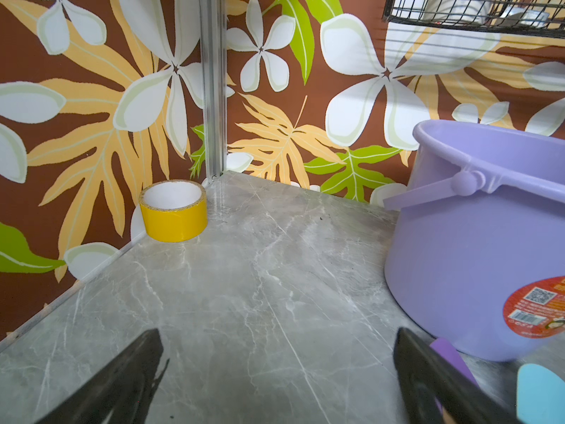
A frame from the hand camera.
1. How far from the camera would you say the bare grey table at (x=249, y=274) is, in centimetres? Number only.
29.8
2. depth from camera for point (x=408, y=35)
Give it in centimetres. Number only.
37.9
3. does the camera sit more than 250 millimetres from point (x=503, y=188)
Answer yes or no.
no
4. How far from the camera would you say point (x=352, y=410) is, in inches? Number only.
7.7
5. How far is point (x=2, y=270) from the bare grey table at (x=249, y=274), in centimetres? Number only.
24.4
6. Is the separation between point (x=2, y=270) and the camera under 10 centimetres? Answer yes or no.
no
